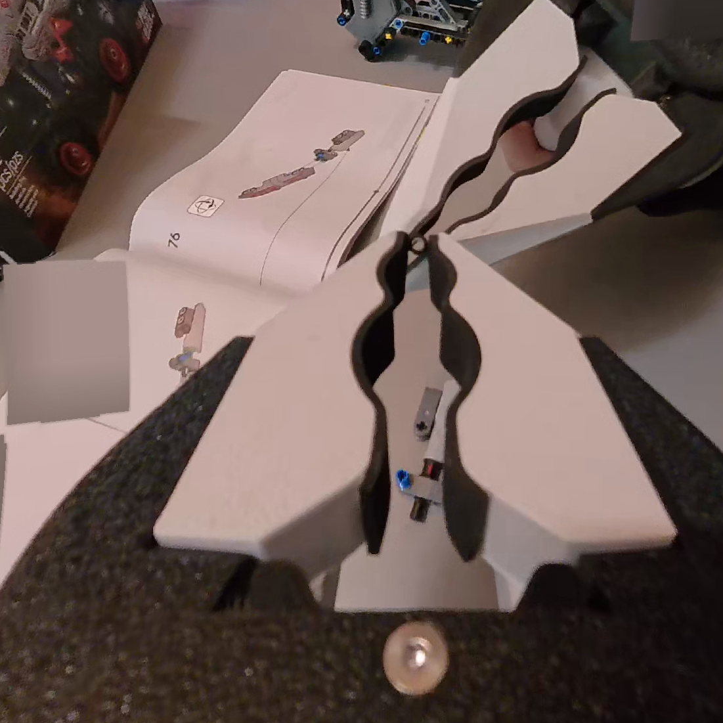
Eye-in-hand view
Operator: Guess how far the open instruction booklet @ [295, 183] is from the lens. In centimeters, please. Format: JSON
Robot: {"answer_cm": 31.8}
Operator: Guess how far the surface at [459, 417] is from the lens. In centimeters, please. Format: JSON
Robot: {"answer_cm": 8.1}
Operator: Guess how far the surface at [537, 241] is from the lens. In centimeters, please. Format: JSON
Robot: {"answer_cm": 15.3}
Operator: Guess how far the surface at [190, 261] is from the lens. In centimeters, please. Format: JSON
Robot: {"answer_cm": 30.0}
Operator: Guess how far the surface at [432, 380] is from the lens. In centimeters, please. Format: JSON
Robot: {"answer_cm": 24.9}
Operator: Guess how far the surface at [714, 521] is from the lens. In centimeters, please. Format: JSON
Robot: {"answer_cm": 6.5}
